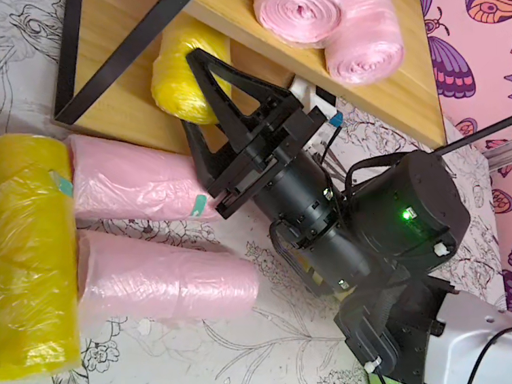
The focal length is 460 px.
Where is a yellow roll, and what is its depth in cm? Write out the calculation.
Location: (23, 319)
Edge pixels: (18, 135), (27, 375)
Size in the image = √((27 - 18)² + (375 - 135)²) = 240 px
Real size ≈ 13.7 cm
Distance from the camera = focal length × real size / size in the image = 460 × 13.7 / 240 = 26.3 cm
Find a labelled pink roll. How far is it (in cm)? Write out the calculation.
Location: (132, 181)
Edge pixels: (73, 176), (196, 179)
Size in the image = √((196 - 73)² + (179 - 176)²) = 123 px
Real size ≈ 9.1 cm
Distance from the camera = focal length × real size / size in the image = 460 × 9.1 / 123 = 34.0 cm
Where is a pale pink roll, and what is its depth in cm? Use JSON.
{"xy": [363, 50], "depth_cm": 30.0}
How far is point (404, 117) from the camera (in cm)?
38.7
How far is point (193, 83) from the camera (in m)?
0.336
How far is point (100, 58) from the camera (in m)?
0.381
